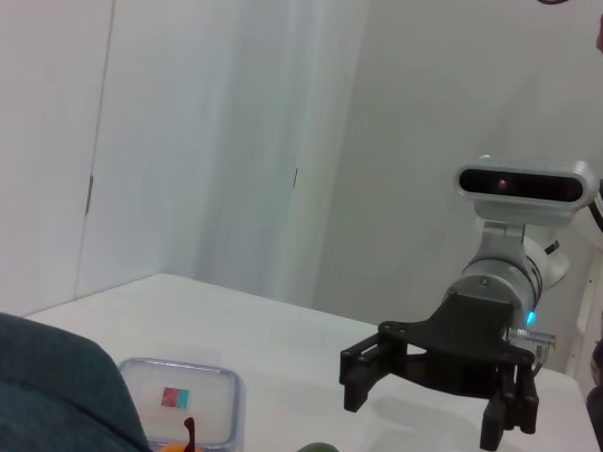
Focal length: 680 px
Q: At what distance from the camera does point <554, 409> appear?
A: Approx. 74.6 centimeters
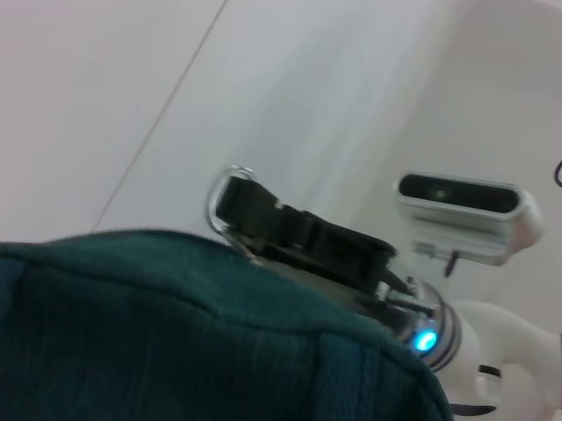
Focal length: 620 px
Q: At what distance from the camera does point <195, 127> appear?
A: Approx. 75.2 centimeters
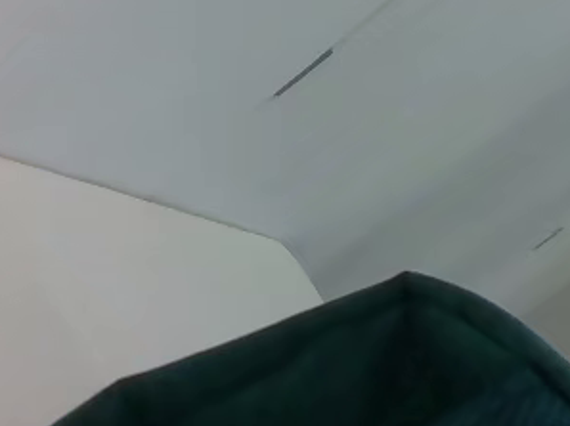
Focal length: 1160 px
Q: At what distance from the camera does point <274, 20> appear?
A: Approx. 61.2 centimeters
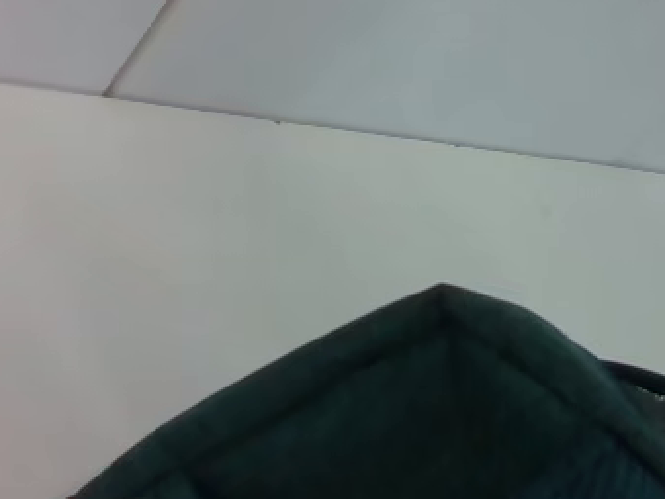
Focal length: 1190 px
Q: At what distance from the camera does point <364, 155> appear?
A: Approx. 57.5 centimeters
